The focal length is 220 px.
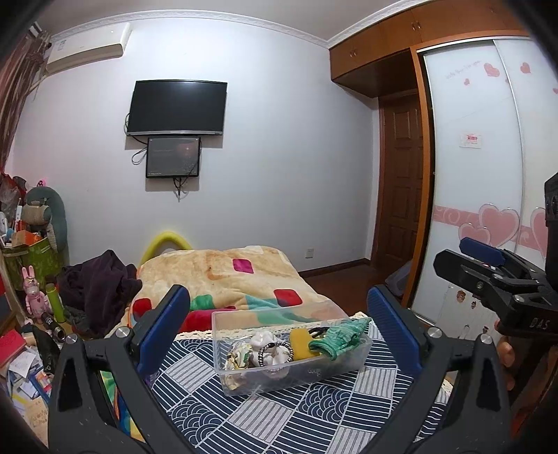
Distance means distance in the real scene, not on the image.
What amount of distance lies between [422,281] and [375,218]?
3.889 ft

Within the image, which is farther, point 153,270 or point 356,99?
point 356,99

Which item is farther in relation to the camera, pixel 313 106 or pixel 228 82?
pixel 313 106

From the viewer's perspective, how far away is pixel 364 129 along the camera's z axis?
6.830 ft

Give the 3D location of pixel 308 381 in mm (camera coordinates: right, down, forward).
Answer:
(48, 256, 283)

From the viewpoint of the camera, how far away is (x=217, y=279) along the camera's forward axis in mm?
758

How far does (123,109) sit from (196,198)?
928 mm

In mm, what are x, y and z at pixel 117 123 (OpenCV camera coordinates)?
(-1174, -735, 1085)

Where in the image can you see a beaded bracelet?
[276, 351]

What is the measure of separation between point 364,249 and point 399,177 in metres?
0.960

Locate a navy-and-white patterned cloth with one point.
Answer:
[244,416]

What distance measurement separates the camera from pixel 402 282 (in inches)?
62.89

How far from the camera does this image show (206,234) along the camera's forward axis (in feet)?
5.171

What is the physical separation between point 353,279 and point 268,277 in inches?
59.41

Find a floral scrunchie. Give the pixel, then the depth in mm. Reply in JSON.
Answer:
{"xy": [238, 354], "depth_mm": 264}

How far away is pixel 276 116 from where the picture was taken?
162.7 cm

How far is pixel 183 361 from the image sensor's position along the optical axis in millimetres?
302

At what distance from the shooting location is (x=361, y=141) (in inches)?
82.21

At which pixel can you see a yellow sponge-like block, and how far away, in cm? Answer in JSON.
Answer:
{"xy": [298, 344], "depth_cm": 30.5}

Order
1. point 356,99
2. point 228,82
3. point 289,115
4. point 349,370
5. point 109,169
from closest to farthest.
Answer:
point 349,370
point 109,169
point 228,82
point 289,115
point 356,99

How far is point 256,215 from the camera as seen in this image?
68.29 inches
